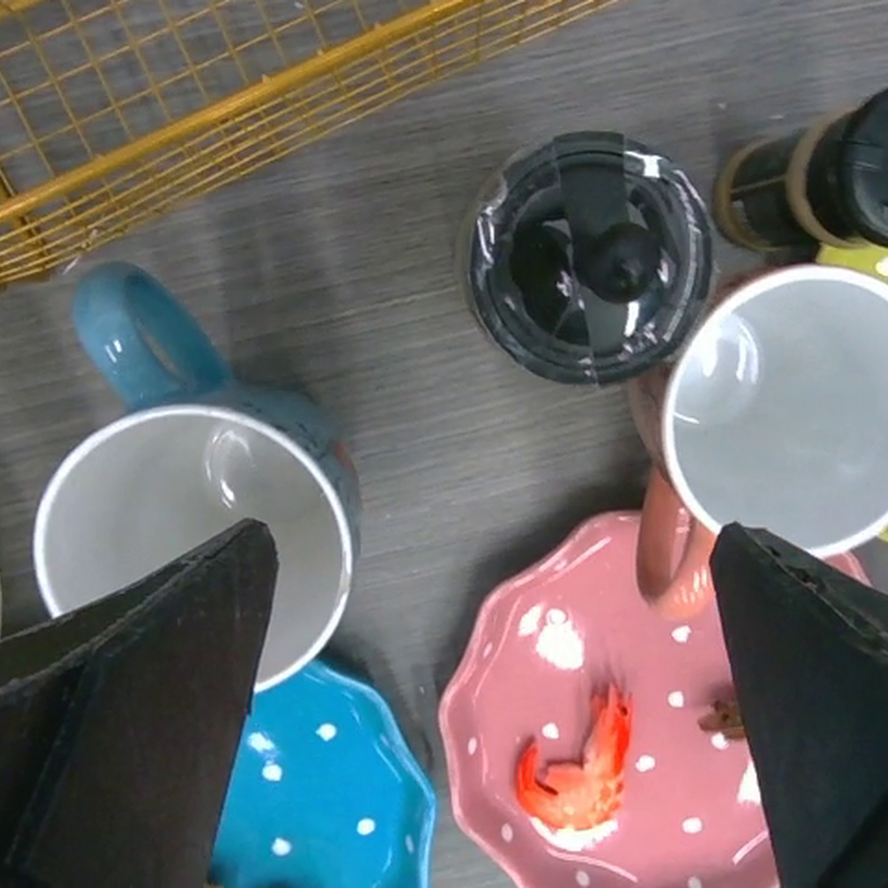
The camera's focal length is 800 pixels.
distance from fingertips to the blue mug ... 0.140m
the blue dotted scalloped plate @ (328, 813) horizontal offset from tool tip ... Left by 0.078m
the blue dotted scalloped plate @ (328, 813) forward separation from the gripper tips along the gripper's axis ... 0.016m
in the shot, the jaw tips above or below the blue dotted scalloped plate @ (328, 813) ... Above
